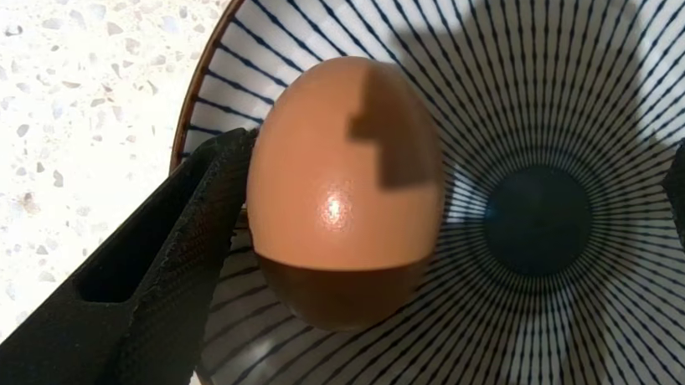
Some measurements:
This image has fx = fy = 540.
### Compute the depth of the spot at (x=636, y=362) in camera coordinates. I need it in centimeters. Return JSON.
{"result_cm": 14.1}

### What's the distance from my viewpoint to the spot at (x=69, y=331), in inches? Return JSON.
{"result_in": 2.9}

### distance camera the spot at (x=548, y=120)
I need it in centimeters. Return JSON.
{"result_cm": 14.9}

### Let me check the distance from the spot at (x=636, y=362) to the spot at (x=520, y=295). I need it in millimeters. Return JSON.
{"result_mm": 36}

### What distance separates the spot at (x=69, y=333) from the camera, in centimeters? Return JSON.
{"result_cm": 7.3}

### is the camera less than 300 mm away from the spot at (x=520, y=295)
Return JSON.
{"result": true}

